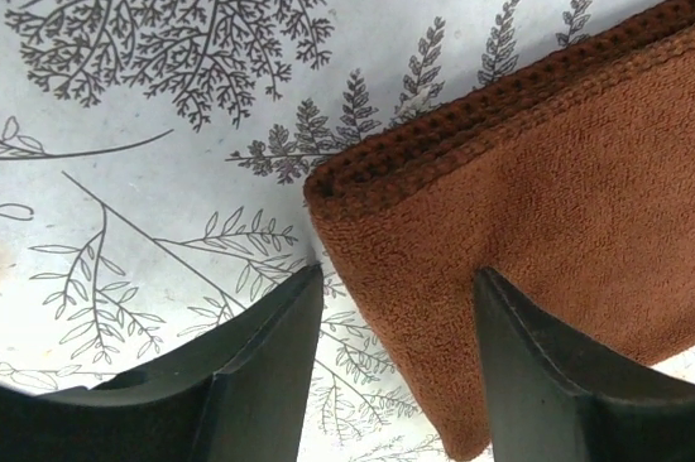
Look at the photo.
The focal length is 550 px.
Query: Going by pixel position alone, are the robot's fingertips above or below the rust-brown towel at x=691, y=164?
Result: below
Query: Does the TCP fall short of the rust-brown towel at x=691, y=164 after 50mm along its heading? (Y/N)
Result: N
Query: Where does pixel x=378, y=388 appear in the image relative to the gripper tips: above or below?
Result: below
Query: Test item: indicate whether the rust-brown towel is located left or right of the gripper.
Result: right
